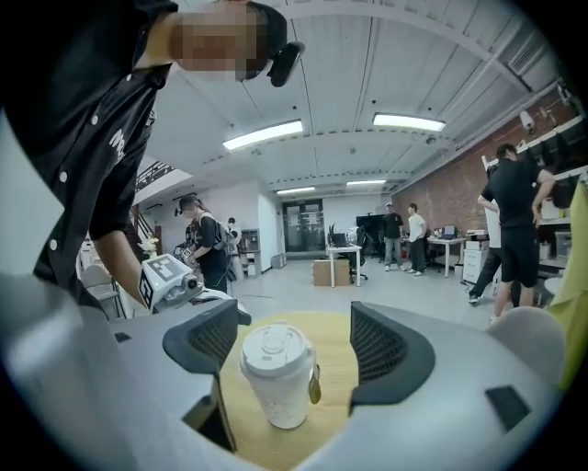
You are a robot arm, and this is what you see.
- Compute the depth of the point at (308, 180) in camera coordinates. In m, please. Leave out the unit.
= 4.71
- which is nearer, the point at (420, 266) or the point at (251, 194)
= point at (420, 266)
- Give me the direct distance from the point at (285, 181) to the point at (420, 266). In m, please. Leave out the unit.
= 4.62
